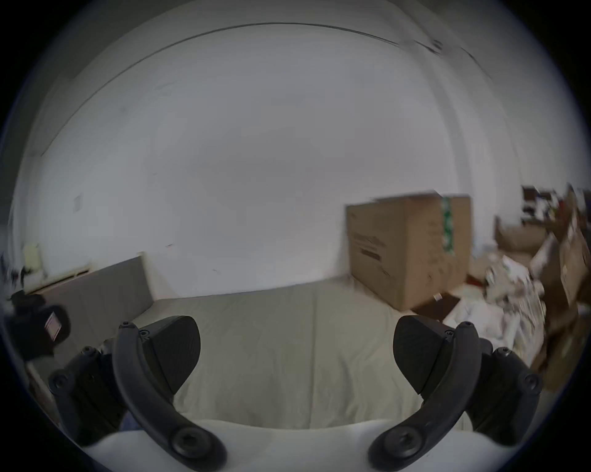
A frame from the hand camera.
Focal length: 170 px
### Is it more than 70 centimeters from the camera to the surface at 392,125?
yes

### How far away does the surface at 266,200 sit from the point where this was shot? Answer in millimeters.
roughly 1098 millimeters

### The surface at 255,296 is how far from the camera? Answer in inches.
roughly 42.1 inches

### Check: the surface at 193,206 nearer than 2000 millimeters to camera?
yes

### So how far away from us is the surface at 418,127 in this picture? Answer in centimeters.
roughly 114.5 centimeters

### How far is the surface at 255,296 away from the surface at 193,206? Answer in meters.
roughly 0.729 meters

